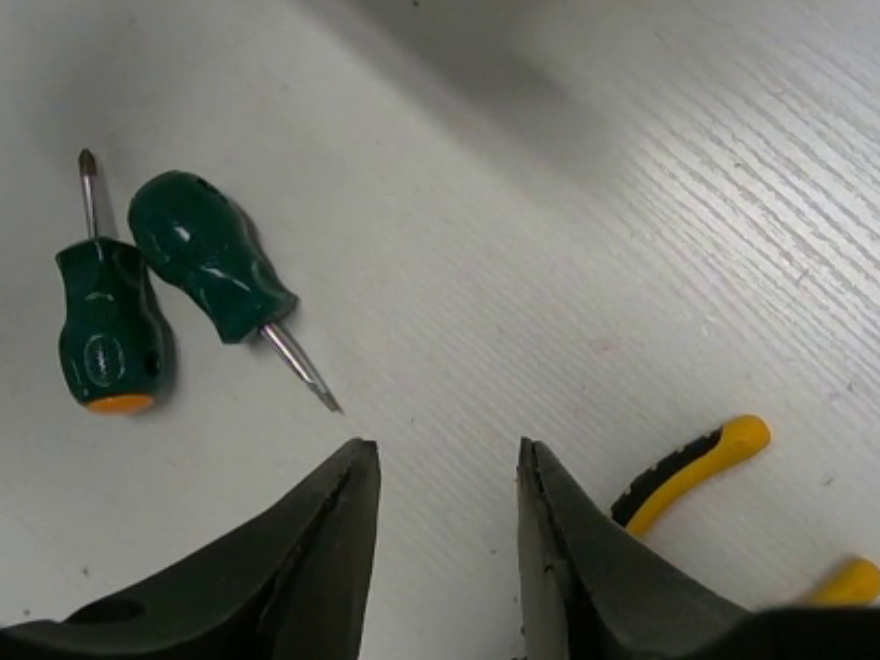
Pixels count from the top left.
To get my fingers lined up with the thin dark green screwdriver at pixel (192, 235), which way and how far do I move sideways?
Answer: left: 89 mm
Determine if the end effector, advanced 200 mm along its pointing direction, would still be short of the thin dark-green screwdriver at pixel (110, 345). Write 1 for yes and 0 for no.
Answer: 0
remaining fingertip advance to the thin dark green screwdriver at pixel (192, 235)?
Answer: 124 mm
